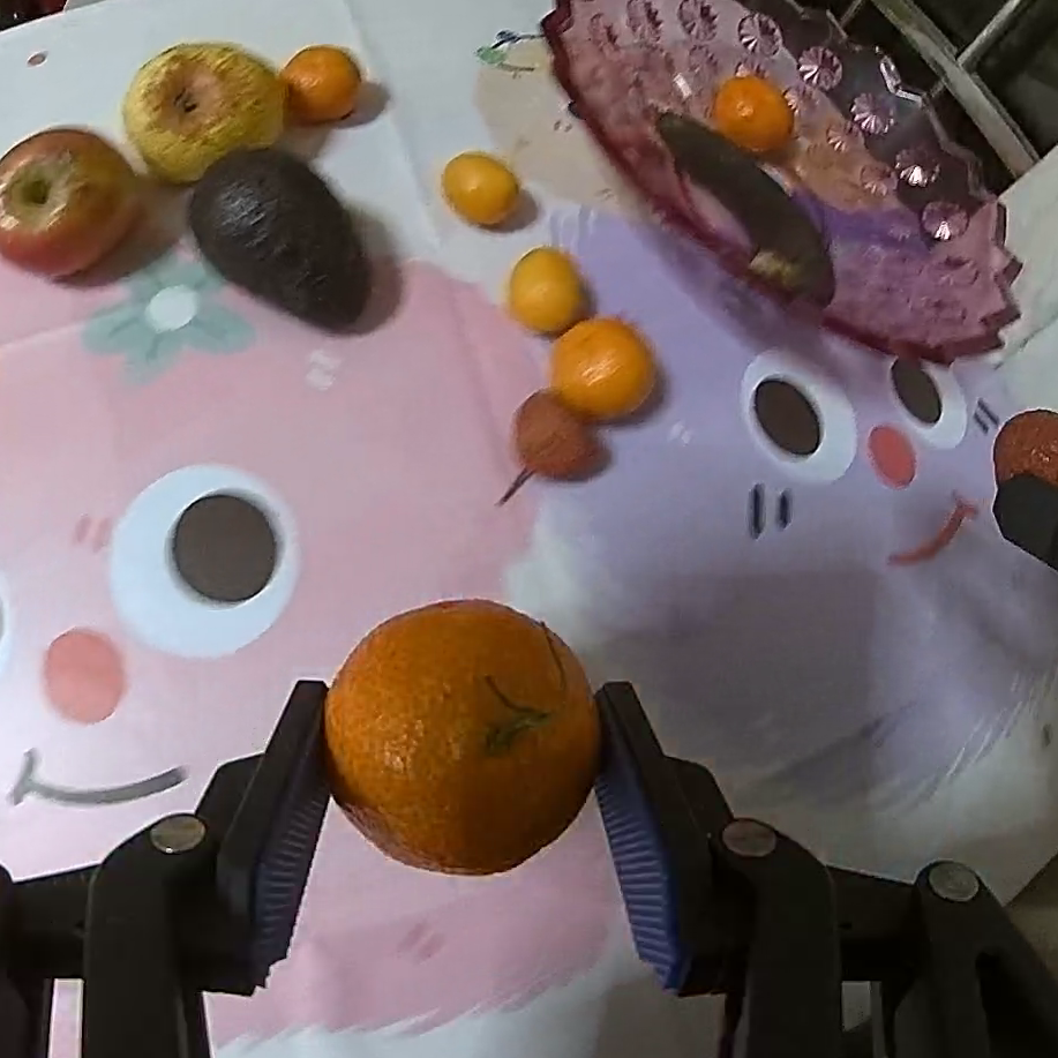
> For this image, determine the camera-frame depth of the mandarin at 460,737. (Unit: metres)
Maybe 0.093 metres.
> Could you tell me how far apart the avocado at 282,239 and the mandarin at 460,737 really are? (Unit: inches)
The distance is about 7.8 inches.
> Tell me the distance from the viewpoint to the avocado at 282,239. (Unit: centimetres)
I'd estimate 23.0 centimetres.
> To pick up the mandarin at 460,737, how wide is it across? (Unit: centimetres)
Roughly 4.1 centimetres.
